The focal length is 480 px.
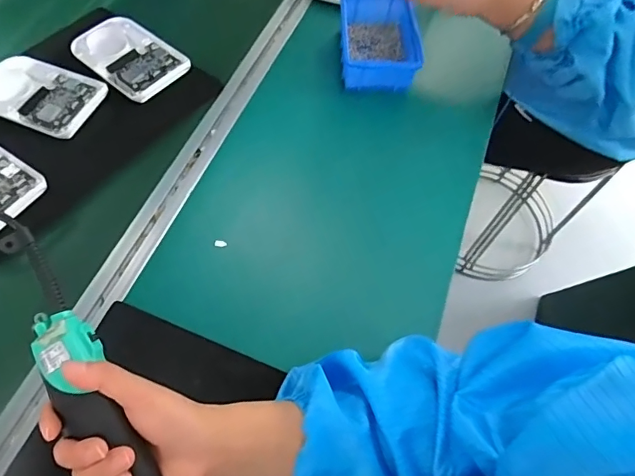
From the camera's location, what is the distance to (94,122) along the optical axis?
1.835ft

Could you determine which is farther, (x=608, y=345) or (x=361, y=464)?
(x=361, y=464)

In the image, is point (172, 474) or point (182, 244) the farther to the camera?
point (182, 244)

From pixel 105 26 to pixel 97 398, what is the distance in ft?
1.716

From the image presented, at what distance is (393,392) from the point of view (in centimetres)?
37.4

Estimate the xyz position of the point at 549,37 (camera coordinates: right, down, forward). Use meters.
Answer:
(0.267, -0.235, 0.578)

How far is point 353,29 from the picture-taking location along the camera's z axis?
676 millimetres

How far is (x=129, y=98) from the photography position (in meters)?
0.576

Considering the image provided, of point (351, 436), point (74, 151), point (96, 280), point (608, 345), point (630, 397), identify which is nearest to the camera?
point (630, 397)

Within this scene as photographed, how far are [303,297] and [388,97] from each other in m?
0.293

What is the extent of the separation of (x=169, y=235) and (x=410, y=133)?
1.099 feet

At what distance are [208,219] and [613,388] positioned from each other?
0.412 meters

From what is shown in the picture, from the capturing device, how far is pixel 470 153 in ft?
2.001

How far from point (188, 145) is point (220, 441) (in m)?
0.360

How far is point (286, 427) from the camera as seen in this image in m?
0.372

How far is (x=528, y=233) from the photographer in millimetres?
1448

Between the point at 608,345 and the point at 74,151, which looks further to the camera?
the point at 74,151

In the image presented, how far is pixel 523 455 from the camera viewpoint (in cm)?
27.1

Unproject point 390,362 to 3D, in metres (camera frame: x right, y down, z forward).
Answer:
(0.057, 0.100, 0.398)

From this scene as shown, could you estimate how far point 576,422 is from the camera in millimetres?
250

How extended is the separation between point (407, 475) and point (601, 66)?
0.474 meters

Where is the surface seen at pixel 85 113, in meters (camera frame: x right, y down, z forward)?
(-0.284, -0.152, 0.557)

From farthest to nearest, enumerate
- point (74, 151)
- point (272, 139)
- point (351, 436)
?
point (272, 139)
point (74, 151)
point (351, 436)
